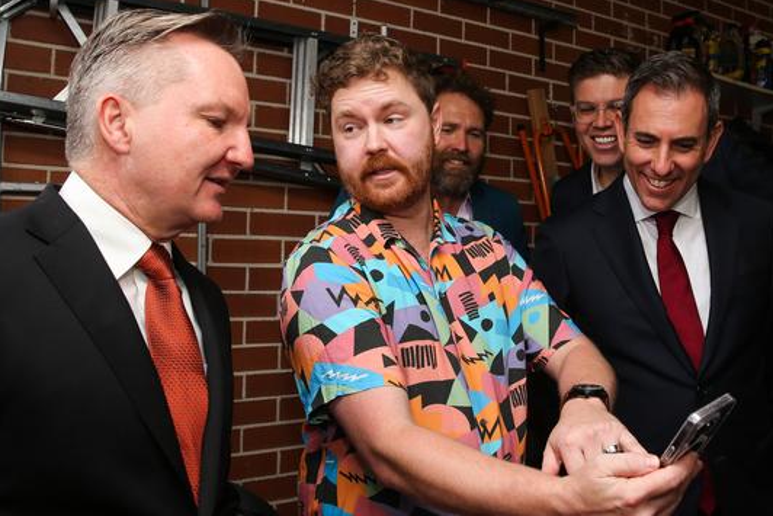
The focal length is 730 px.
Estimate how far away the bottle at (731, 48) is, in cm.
380.5
